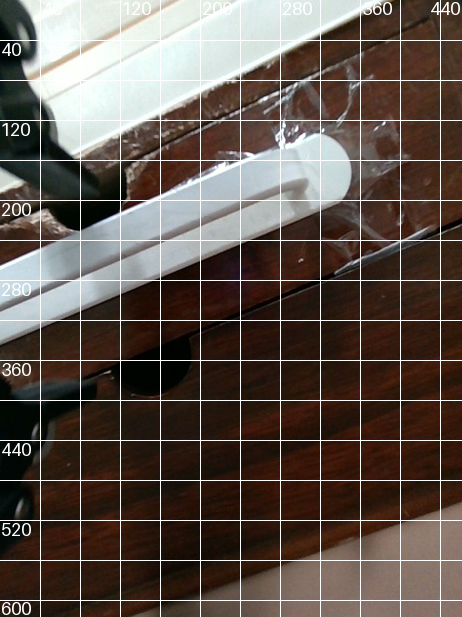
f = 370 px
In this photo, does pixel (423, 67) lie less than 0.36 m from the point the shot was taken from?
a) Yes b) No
a
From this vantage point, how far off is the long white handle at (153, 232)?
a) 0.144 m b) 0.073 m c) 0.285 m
a
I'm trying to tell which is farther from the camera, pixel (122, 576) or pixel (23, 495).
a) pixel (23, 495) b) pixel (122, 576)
b
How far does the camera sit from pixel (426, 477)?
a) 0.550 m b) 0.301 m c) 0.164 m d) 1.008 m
c
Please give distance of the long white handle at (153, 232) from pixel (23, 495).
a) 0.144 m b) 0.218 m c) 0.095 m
c
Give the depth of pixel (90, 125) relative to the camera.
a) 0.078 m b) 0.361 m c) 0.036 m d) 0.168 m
d
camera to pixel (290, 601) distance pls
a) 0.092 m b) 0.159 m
b
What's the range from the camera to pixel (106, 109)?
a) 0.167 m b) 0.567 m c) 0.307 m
a
